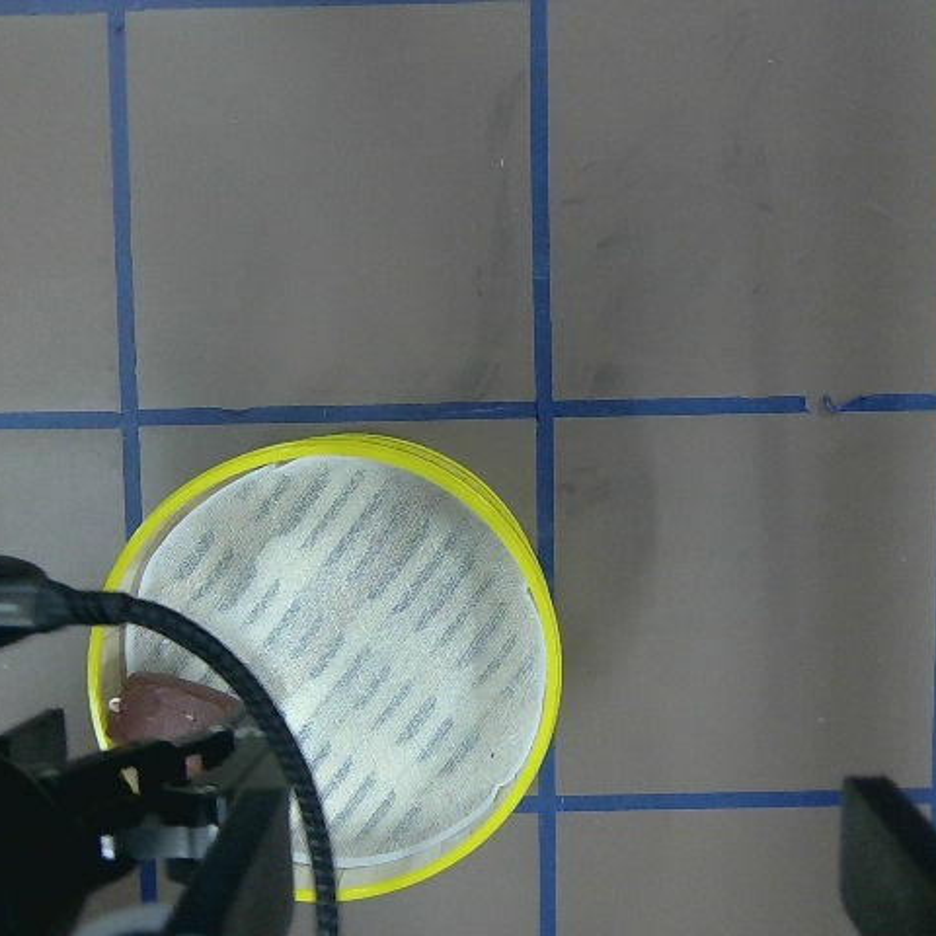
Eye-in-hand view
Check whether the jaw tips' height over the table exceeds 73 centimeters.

No.

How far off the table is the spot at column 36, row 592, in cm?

Around 25.5 centimeters.

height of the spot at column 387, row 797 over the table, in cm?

Around 8.7 centimeters.

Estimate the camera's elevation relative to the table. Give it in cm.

Around 53.1 centimeters.

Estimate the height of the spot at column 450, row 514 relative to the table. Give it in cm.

Around 8.8 centimeters.

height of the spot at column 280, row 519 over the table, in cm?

Around 8.5 centimeters.

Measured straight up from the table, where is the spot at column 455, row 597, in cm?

Around 8.6 centimeters.

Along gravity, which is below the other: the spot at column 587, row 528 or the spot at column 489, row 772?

The spot at column 587, row 528.

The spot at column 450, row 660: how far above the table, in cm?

Around 8.6 centimeters.

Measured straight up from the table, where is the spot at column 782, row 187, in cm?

Around 0.0 centimeters.

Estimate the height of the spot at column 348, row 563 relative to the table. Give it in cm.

Around 8.5 centimeters.

